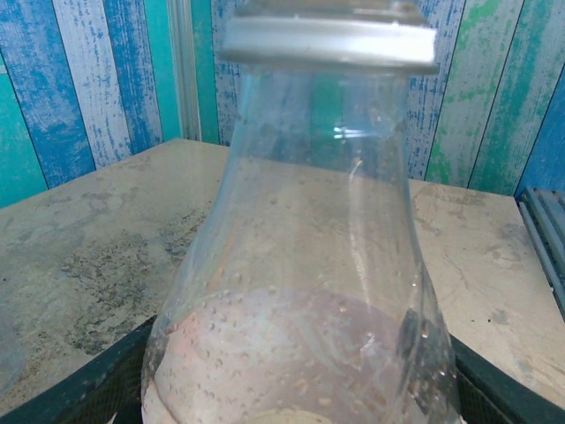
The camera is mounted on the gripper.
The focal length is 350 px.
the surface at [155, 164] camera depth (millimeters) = 661
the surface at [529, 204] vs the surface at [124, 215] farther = surface at [529, 204]
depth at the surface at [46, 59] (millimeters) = 527
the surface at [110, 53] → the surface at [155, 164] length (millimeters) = 216
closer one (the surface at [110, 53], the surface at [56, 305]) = surface at [56, 305]
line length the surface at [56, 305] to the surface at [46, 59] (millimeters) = 408
